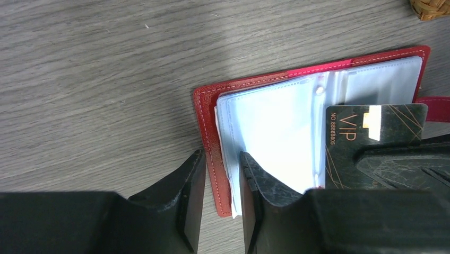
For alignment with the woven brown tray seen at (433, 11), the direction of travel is right.
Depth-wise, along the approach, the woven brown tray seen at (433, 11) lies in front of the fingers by 5 cm.
